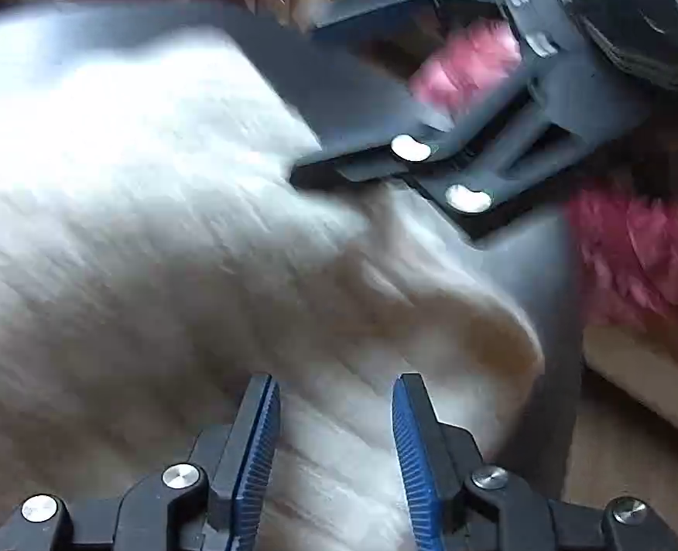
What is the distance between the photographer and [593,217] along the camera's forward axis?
79.7 centimetres

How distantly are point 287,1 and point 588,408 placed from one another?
178.9 centimetres

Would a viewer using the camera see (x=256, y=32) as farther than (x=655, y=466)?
No

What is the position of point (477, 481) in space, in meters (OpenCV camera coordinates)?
(0.024, 0.037, 0.077)

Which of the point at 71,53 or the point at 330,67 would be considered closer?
the point at 71,53

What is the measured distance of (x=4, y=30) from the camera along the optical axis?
0.300 meters

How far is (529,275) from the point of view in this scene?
354 millimetres

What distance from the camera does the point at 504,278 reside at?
33.3 cm

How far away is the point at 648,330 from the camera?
84.5 cm

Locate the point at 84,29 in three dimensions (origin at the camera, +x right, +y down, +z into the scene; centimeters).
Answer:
(-23.5, -22.4, 34.9)

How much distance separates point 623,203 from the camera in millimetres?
766

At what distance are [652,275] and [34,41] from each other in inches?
39.13

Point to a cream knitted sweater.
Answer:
[99, 260]

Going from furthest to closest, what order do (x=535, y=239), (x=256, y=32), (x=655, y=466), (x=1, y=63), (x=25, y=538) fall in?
(x=655, y=466)
(x=256, y=32)
(x=535, y=239)
(x=1, y=63)
(x=25, y=538)

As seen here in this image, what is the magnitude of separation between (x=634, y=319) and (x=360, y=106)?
2.465ft

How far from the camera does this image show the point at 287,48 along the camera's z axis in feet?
1.611

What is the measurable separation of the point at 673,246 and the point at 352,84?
2.201ft

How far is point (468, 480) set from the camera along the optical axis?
77 mm
